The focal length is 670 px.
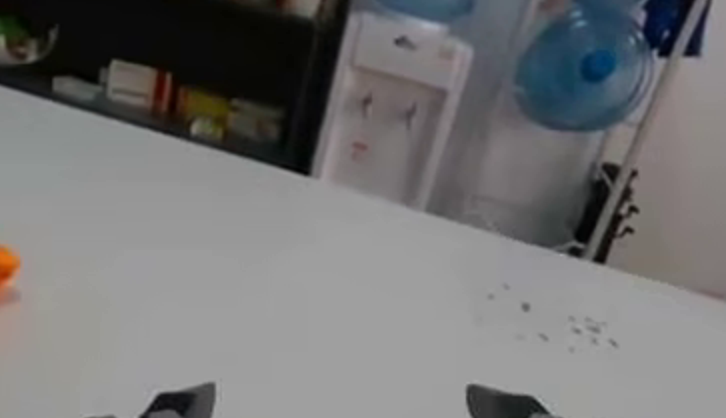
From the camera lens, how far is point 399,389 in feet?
1.30

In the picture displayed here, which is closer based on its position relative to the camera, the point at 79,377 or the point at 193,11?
the point at 79,377

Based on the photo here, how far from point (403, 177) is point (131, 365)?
133.4 cm

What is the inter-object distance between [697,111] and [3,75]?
6.253 ft

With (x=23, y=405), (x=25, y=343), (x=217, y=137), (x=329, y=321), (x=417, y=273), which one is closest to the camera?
(x=23, y=405)

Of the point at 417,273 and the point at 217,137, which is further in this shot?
the point at 217,137

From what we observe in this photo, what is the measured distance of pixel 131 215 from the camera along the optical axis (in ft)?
1.65

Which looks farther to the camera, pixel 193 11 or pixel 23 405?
pixel 193 11

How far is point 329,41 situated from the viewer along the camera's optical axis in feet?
5.80

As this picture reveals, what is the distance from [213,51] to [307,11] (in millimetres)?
403

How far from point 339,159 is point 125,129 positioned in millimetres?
986

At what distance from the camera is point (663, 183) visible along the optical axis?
1.94m

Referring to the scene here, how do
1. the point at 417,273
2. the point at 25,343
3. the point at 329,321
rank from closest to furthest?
the point at 25,343 → the point at 329,321 → the point at 417,273

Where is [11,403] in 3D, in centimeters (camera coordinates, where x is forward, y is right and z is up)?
(29.6, -16.7, -9.2)

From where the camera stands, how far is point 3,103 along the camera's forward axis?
2.152 ft

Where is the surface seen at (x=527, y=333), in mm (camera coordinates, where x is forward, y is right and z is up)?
(510, 124, -95)

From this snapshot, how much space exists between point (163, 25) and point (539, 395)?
68.90 inches

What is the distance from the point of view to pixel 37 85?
1.80 meters

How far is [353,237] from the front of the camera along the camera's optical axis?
58.2 cm

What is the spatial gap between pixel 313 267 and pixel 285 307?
0.227 ft

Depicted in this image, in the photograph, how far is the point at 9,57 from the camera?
5.833 feet

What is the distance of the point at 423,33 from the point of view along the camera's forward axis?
1537 mm

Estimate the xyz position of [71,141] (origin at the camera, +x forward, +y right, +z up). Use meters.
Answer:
(0.609, -0.276, 0.064)
